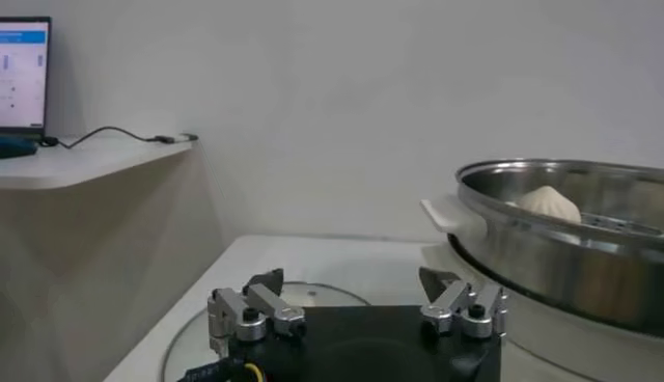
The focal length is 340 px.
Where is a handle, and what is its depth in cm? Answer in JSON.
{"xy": [454, 220], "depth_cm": 32.0}
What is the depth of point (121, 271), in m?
0.844
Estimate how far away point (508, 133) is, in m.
0.647
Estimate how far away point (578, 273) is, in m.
0.249
